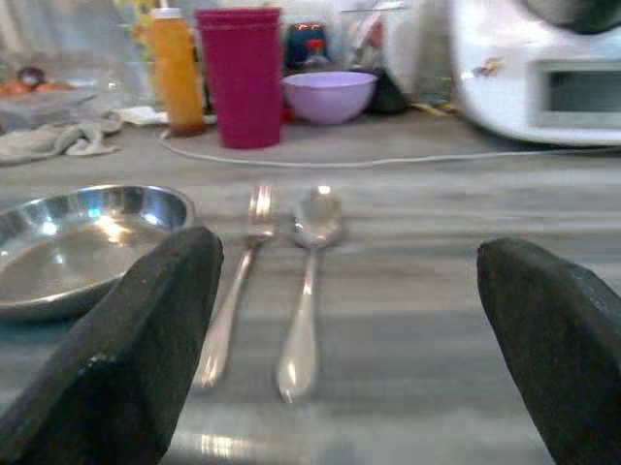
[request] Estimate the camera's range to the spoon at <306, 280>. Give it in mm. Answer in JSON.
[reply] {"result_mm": 252}
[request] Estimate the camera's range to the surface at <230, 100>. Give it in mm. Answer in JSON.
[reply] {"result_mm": 488}
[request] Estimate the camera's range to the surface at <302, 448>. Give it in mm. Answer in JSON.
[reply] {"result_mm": 158}
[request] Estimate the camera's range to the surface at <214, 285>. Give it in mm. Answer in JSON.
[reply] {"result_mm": 99}
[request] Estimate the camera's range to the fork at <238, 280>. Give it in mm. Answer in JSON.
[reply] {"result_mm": 254}
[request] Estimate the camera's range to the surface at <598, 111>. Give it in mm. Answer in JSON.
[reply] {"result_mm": 431}
